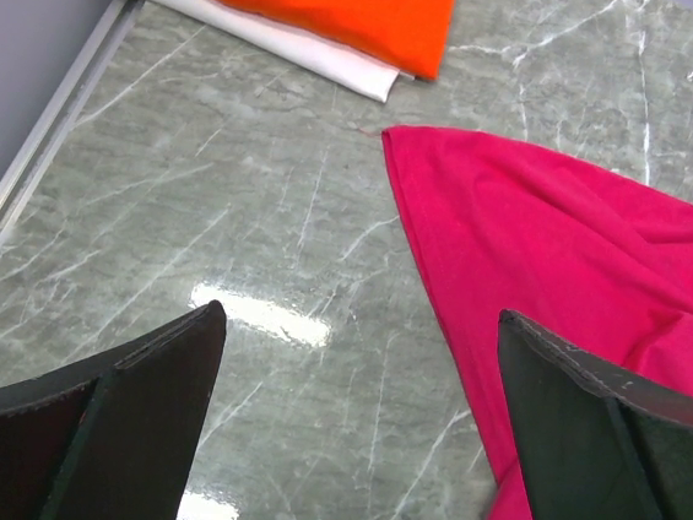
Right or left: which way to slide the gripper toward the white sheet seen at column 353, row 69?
Left, judging by the image.
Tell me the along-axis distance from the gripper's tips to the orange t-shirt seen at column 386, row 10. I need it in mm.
Around 317 millimeters forward.
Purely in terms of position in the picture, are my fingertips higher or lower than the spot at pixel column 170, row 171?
The fingertips are lower in the picture.
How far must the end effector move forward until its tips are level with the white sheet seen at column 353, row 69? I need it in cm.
Roughly 29.7 centimeters ahead of the tips.
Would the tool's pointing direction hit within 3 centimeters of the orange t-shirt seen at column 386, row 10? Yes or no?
No
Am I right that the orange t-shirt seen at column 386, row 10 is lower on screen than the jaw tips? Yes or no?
No.
